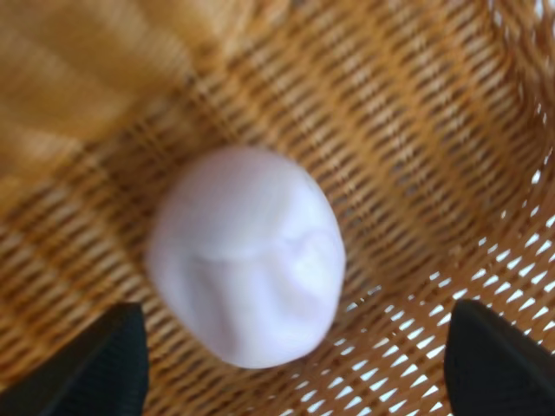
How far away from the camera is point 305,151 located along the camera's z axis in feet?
0.668

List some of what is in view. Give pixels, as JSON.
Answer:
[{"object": "peach", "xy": [246, 256]}]
